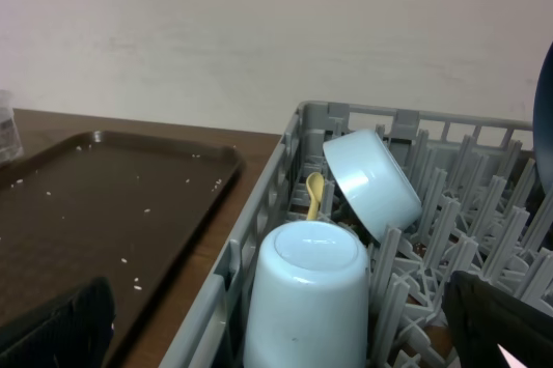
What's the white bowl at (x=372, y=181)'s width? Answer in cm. ~5.4 cm
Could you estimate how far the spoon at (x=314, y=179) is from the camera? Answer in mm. ~418 mm
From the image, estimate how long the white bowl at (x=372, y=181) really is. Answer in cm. ~9.9 cm
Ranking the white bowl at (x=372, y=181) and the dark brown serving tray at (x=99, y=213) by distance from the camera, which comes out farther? The dark brown serving tray
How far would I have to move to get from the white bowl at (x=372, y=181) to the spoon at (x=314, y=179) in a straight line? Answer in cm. ~13.7 cm
